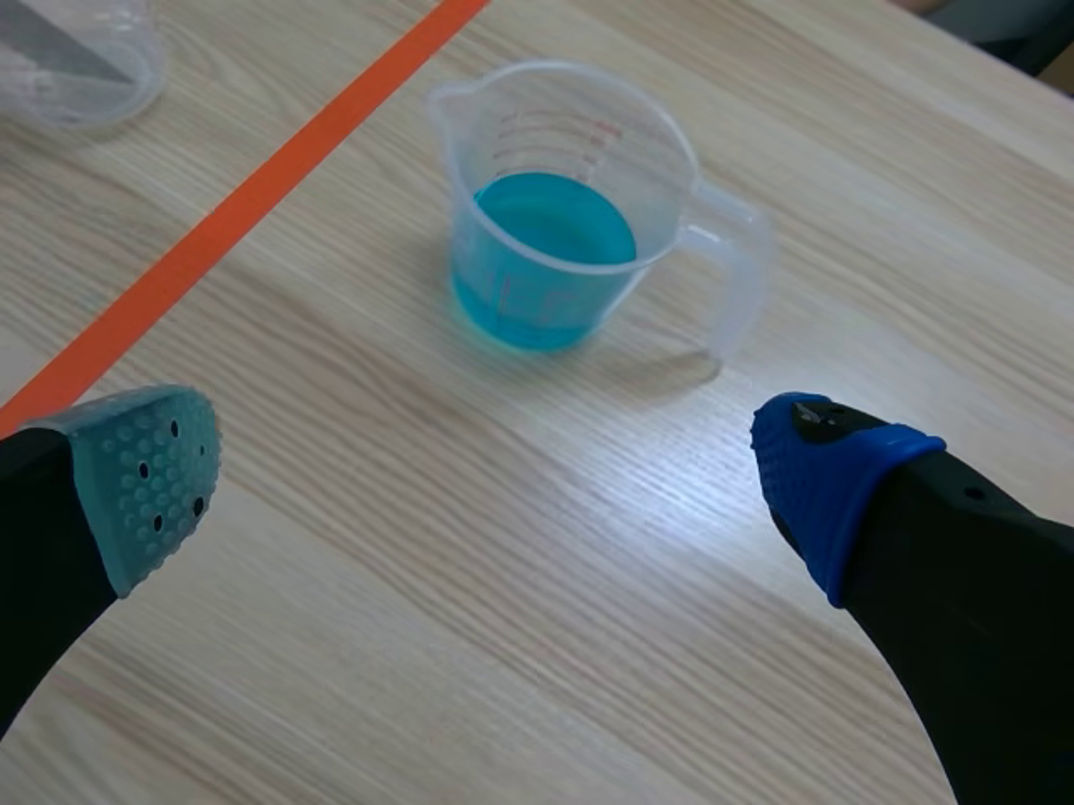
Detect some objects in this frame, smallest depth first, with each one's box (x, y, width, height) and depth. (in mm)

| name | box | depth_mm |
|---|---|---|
| orange tape strip | [0, 0, 490, 438] | 262 |
| clear plastic measuring cup | [430, 60, 344, 302] | 293 |
| clear plastic container | [0, 0, 164, 127] | 313 |

